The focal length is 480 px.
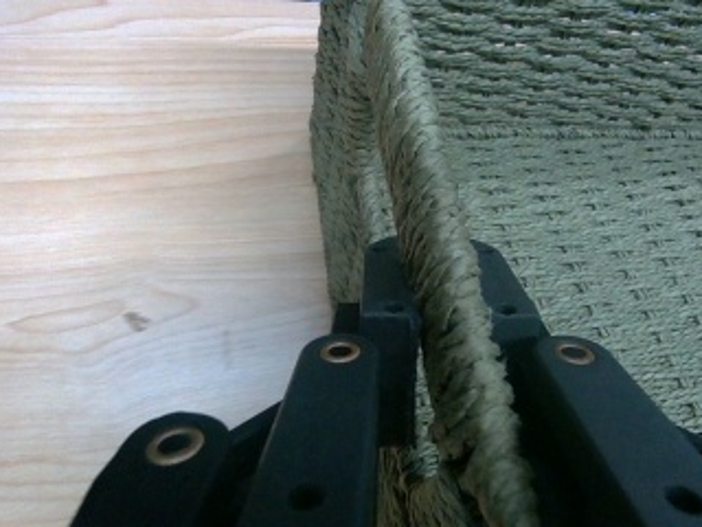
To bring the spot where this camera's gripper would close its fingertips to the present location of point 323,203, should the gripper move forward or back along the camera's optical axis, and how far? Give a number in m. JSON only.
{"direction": "forward", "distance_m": 0.087}

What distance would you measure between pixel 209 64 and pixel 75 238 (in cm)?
11.6

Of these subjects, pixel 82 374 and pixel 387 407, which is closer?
pixel 387 407

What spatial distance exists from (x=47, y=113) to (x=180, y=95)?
5.8 cm

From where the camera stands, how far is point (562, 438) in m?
0.06

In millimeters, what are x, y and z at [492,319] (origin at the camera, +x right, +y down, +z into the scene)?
(23, 9, 75)

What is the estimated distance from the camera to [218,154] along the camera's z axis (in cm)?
22.1

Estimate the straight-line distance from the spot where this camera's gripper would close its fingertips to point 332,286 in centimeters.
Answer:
7.5

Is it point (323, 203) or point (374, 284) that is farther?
point (323, 203)

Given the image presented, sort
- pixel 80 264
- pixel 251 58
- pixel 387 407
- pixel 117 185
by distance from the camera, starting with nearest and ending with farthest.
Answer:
1. pixel 387 407
2. pixel 80 264
3. pixel 117 185
4. pixel 251 58

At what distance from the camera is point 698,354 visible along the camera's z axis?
0.597ft

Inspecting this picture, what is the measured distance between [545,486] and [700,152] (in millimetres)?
263

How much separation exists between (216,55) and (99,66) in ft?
0.18

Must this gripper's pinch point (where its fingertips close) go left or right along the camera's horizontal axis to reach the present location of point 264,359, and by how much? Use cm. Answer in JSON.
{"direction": "left", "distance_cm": 4.9}

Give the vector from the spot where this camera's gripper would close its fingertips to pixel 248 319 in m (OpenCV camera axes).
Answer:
(-0.056, 0.015, 0.070)

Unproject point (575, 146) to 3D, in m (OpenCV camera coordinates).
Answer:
(0.116, -0.060, 0.237)

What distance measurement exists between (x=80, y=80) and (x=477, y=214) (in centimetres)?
19.8

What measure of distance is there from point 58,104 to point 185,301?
0.12 meters

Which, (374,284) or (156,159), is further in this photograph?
(156,159)

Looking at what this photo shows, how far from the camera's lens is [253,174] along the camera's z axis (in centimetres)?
21.8

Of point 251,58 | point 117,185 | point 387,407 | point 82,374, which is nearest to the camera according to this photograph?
point 387,407

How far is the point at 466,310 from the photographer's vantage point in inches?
2.93

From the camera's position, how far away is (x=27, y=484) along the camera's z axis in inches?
5.79

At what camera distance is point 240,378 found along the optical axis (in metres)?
0.17

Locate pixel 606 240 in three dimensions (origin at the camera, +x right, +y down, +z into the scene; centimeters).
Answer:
(11.7, -1.0, 20.8)

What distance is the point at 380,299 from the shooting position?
8.3 centimetres

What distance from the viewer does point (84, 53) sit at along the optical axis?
24.3 cm
